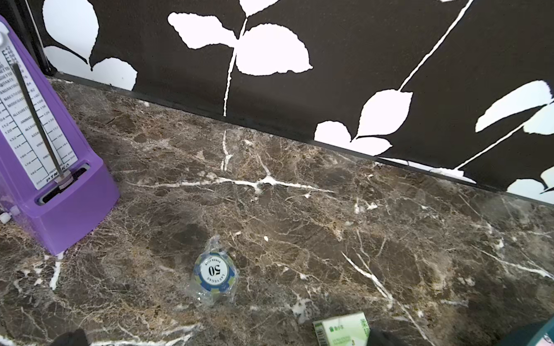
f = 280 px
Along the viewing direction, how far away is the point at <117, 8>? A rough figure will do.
34 centimetres
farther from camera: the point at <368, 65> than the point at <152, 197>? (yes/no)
Yes
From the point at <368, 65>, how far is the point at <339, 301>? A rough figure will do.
29 centimetres
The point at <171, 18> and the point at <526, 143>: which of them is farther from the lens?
The point at <526, 143>
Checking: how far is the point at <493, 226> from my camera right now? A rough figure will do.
51 centimetres
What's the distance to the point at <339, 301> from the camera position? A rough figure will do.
34 centimetres
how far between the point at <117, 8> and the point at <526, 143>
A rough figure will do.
65 centimetres
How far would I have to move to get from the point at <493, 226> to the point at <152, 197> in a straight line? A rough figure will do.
54 centimetres
